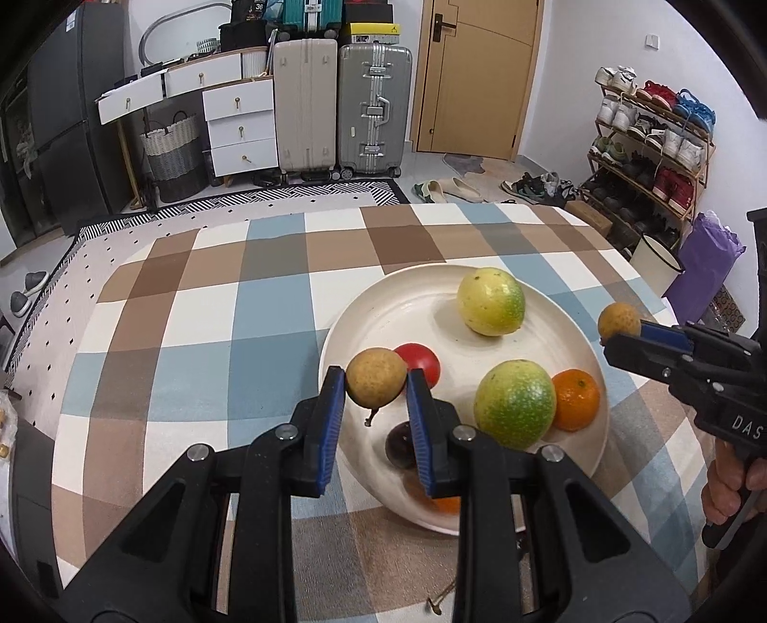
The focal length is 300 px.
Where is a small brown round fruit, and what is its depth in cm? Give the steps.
Location: (376, 383)
Opposite edges: (353, 401), (397, 353)
Size in pixels = sqrt((397 - 353)**2 + (401 - 353)**2) = 65 px
Actual size ~ 2.7 cm
Distance = focal length * actual size / size in pixels = 300 * 2.7 / 65 = 12.5 cm
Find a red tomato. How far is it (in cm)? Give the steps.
Location: (424, 360)
Opposite edges: (405, 343), (439, 380)
Size in pixels = sqrt((439 - 405)**2 + (380 - 343)**2) = 50 px
Actual size ~ 3.0 cm
Distance = focal length * actual size / size in pixels = 300 * 3.0 / 50 = 18.0 cm
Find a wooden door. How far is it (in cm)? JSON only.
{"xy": [474, 72], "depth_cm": 179.0}
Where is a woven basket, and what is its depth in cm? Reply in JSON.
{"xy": [172, 153], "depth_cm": 120.3}
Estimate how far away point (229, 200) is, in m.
1.384
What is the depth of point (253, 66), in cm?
106.5
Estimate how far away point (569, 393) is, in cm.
14.9
